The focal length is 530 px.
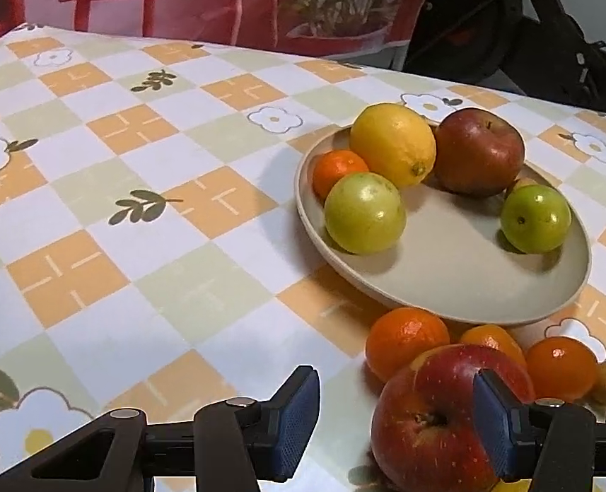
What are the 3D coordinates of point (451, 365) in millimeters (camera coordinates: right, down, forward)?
(54, 45, 188)

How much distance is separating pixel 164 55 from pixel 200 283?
0.989 feet

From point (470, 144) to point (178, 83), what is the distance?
0.851ft

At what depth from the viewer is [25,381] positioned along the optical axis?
0.738 ft

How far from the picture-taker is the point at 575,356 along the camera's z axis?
0.769 feet

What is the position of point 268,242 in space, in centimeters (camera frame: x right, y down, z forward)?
(-2.1, -0.2, 31.4)

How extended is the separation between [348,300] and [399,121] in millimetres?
124

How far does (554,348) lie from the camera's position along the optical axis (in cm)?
23.7

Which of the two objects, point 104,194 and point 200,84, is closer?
point 104,194

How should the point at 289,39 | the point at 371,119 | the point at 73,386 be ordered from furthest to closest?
the point at 289,39, the point at 371,119, the point at 73,386

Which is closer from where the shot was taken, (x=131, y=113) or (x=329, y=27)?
(x=131, y=113)

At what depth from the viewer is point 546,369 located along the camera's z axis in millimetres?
234

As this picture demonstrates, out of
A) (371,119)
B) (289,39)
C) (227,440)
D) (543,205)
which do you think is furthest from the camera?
(289,39)

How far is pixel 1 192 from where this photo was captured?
31.4 cm

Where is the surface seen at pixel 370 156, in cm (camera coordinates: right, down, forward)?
(4.3, -5.8, 33.6)

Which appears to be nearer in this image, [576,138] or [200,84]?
[200,84]

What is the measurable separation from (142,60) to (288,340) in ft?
1.11

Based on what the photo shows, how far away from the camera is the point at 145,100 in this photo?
41.7 cm

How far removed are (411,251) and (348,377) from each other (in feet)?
0.33

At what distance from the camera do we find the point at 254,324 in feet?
0.89

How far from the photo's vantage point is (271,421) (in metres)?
0.11

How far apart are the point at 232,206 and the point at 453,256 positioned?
0.14m

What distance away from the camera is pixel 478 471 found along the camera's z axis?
0.17 m
